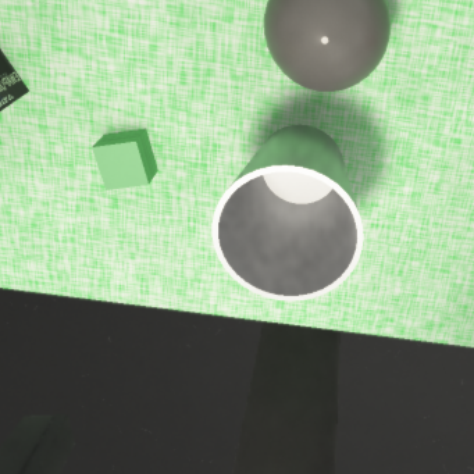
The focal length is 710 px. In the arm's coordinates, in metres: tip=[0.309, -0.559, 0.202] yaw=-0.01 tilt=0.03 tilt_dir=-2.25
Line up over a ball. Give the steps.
Ball: pixel (327, 24)
Where the gripper would land: (354, 35)
Error right in the image: about -0.013 m
Error up in the image: about 0.005 m
Image right, in the arm's axes = (cos(yaw), sin(yaw)) = (cos(-0.01), sin(-0.01)) = (1.000, -0.010)
Image up, in the arm's axes = (-sin(yaw), cos(yaw)) = (0.010, 1.000)
Move = error right * image right + error up * image up = -0.013 * (1.000, -0.010) + 0.005 * (0.010, 1.000) = (-0.013, 0.005) m
Target = tip + move = (0.309, -0.559) + (-0.013, 0.005) = (0.296, -0.554) m
Length of the move = sqrt((-0.013)^2 + 0.005^2) = 0.014 m
Lined up before moving (within 0.02 m)? 0.014 < 0.02, so yes
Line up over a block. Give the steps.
Block: pixel (125, 159)
Where the gripper would land: (354, 35)
Error right in the image: about -0.137 m
Error up in the image: about -0.078 m
Image right, in the arm's axes = (cos(yaw), sin(yaw)) = (cos(-0.01), sin(-0.01)) = (1.000, -0.010)
Image up, in the arm's axes = (-sin(yaw), cos(yaw)) = (0.010, 1.000)
Move = error right * image right + error up * image up = -0.137 * (1.000, -0.010) + (-0.078) * (0.010, 1.000) = (-0.138, -0.077) m
Target = tip + move = (0.309, -0.559) + (-0.138, -0.077) = (0.171, -0.636) m
Length of the move = sqrt((-0.138)^2 + (-0.077)^2) = 0.158 m
Lined up before moving (within 0.02 m)? 0.158 >= 0.02, so no
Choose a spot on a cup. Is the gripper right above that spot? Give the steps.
Cup: pixel (289, 218)
Where the gripper would land: (354, 35)
Error right in the image: about -0.041 m
Error up in the image: about -0.118 m
Image right, in the arm's axes = (cos(yaw), sin(yaw)) = (cos(-0.01), sin(-0.01)) = (1.000, -0.010)
Image up, in the arm's axes = (-sin(yaw), cos(yaw)) = (0.010, 1.000)
Move = error right * image right + error up * image up = -0.041 * (1.000, -0.010) + (-0.118) * (0.010, 1.000) = (-0.042, -0.118) m
Target = tip + move = (0.309, -0.559) + (-0.042, -0.118) = (0.267, -0.677) m
Length of the move = sqrt((-0.042)^2 + (-0.118)^2) = 0.125 m
Lined up (within 0.02 m)? 0.125 >= 0.02, so no
